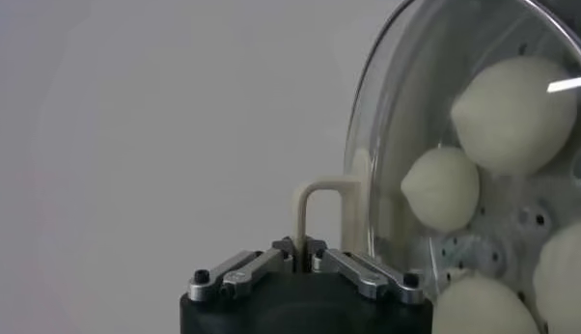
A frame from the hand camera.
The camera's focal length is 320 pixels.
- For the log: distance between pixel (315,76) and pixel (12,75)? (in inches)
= 18.5
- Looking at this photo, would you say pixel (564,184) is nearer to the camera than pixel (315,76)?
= Yes.
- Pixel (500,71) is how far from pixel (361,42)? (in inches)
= 13.5
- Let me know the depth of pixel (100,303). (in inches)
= 20.7
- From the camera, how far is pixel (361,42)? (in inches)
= 20.3
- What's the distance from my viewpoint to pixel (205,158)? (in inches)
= 20.4
